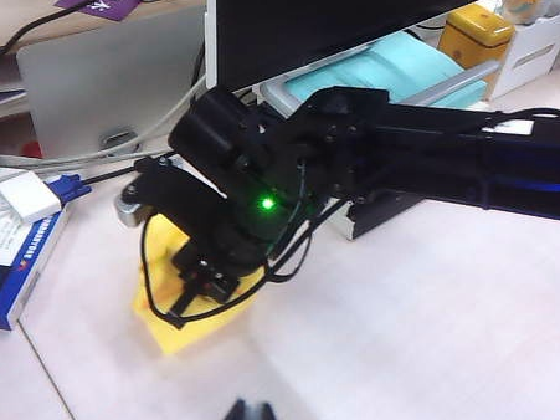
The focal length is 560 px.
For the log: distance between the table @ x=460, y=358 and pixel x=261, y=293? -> About 20.3 centimeters.
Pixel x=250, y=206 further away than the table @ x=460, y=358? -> no
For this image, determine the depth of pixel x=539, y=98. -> I'd say 88.6 centimeters.
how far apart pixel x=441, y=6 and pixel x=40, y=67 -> The distance is about 44.9 centimeters.
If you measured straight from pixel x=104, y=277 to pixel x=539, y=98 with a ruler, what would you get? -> That's roughly 71.2 centimeters.
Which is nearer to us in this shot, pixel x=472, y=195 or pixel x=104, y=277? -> Closer: pixel x=472, y=195
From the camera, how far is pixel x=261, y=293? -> About 57.7 centimeters.
